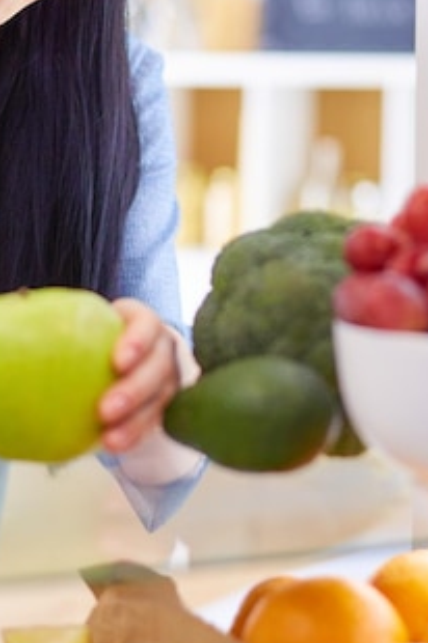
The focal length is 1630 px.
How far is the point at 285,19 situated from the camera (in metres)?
4.27

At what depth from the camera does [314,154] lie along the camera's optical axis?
14.2 feet

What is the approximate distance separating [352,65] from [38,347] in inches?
135

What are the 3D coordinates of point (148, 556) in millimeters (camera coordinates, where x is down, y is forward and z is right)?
(114, 795, -32)

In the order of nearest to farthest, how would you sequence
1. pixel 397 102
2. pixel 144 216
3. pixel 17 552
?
1. pixel 17 552
2. pixel 144 216
3. pixel 397 102

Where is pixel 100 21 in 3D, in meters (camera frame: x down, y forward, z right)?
(-0.25, 1.35, -0.09)

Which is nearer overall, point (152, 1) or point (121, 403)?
point (121, 403)

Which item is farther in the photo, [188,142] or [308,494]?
[188,142]

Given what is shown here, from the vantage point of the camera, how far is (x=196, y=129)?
444 centimetres

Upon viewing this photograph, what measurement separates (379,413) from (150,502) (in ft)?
0.43

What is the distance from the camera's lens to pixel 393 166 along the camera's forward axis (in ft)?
13.8

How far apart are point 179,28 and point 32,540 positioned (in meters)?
3.57

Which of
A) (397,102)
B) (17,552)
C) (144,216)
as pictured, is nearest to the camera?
(17,552)

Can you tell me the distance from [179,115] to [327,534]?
370 cm

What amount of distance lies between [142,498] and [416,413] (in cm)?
15

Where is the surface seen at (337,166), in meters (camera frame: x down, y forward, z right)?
(-0.41, 4.34, 0.33)

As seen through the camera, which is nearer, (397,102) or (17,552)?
(17,552)

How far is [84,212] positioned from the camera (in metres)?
1.30

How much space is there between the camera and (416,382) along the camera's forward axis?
29.3 inches

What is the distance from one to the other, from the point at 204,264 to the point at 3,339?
3349 mm

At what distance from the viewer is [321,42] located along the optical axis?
167 inches

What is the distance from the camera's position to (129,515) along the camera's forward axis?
81 cm

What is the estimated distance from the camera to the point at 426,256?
757 millimetres
